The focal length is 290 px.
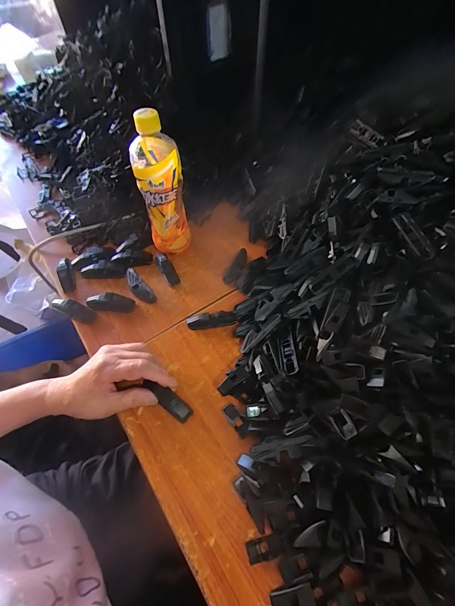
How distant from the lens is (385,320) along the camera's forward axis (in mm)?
339

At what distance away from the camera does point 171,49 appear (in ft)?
1.964

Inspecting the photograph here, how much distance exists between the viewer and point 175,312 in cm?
45.0

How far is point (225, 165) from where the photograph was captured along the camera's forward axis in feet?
2.100

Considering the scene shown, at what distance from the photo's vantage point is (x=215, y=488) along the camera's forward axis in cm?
32.0

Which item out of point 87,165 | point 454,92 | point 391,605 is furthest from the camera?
point 87,165

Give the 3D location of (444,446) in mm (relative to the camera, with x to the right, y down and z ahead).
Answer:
(207, 137, 277)

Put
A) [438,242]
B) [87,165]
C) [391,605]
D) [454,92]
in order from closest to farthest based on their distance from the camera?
[391,605]
[438,242]
[454,92]
[87,165]

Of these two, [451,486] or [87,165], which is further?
[87,165]

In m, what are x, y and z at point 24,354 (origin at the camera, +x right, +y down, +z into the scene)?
(-0.539, 0.136, 0.772)

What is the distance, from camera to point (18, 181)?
64.5 centimetres

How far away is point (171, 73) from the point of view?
59.8 centimetres

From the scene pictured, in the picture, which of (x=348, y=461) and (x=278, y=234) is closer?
(x=348, y=461)

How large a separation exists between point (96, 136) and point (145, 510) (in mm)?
717

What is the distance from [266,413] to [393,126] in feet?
1.643

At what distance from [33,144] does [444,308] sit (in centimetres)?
86.2

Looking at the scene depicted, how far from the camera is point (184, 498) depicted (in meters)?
0.315

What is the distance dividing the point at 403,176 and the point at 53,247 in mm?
590

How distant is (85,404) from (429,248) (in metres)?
0.459

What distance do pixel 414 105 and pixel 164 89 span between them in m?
0.462

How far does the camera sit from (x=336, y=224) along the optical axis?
43.3 cm

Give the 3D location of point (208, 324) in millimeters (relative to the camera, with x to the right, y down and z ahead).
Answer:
(-28, 31, 424)

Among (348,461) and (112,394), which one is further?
(112,394)
